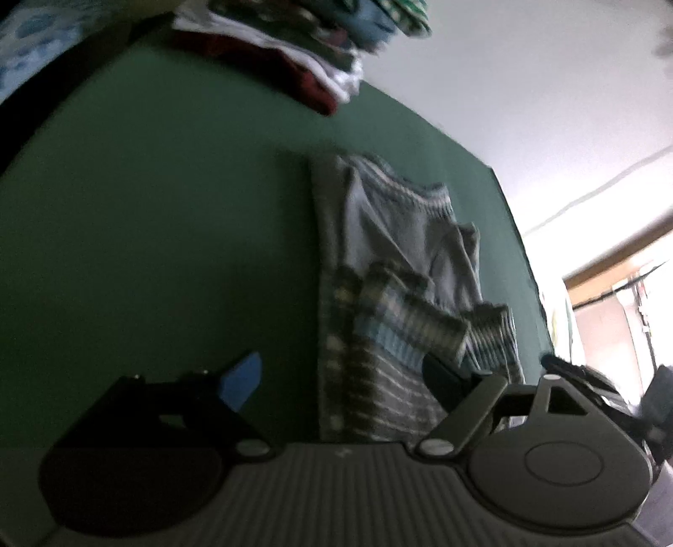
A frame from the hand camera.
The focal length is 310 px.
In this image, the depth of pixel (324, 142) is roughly 34.0 cm.
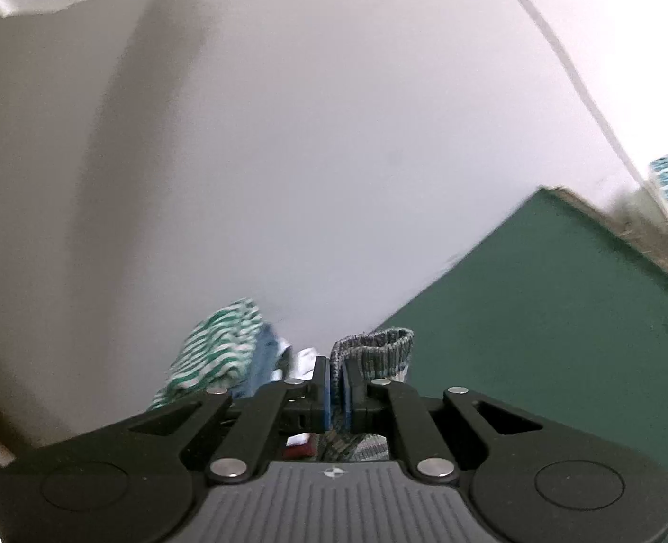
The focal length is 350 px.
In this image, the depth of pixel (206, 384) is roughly 46.2 cm.
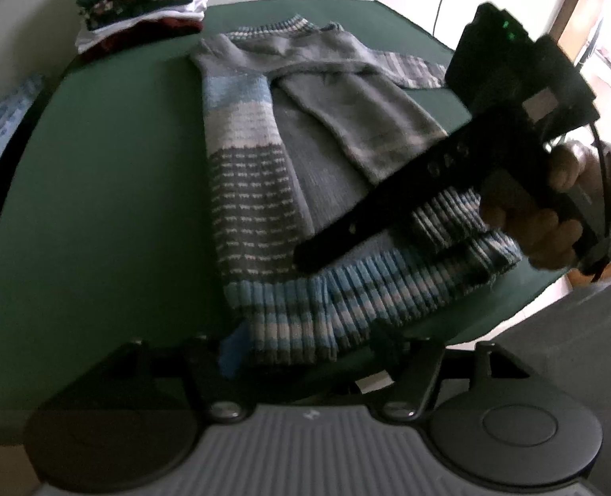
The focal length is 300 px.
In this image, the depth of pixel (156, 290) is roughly 18.3 cm.
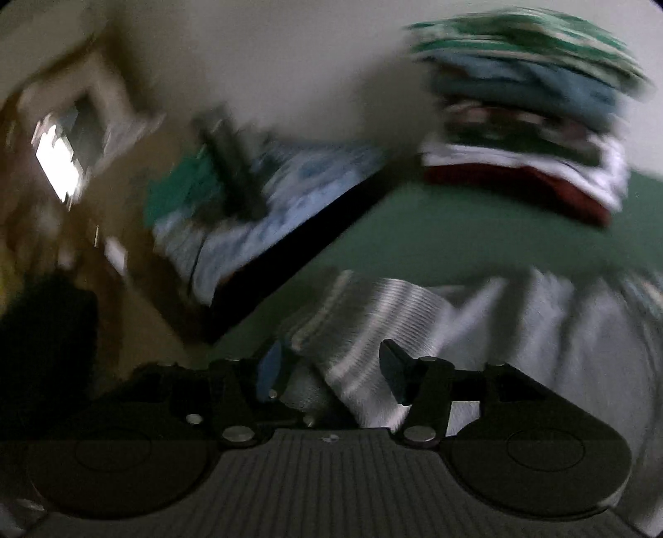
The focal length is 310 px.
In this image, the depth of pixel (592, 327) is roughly 16.2 cm.
